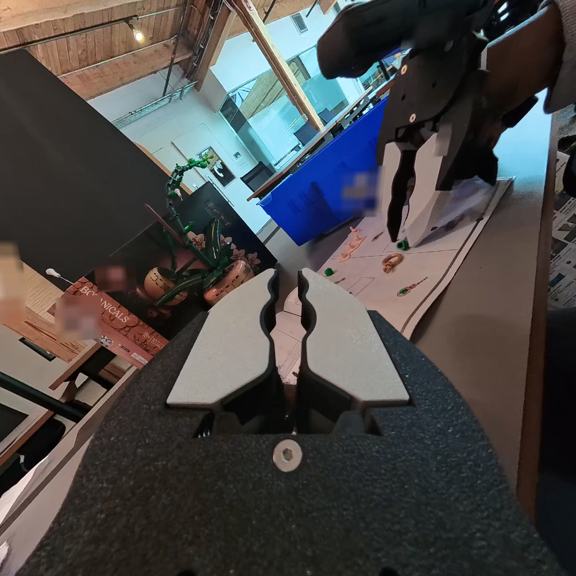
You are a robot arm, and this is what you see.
Input: between the stud at pixel (402, 245) and the spot at pixel (434, 220) which is further from camera
[A] the stud at pixel (402, 245)
[B] the spot at pixel (434, 220)
Output: [A]
Input: between the blue bin at pixel (317, 205) and the booklet at pixel (436, 280) which is further from camera
[A] the blue bin
[B] the booklet
Output: [A]
Input: between the spot at pixel (450, 95) and the partly built orchid model at pixel (230, 280) which is further from camera
[A] the partly built orchid model at pixel (230, 280)
[B] the spot at pixel (450, 95)
Output: [A]
Input: between the spot at pixel (233, 343) and the spot at pixel (394, 435) which is further from camera
[A] the spot at pixel (233, 343)
[B] the spot at pixel (394, 435)
Output: [A]
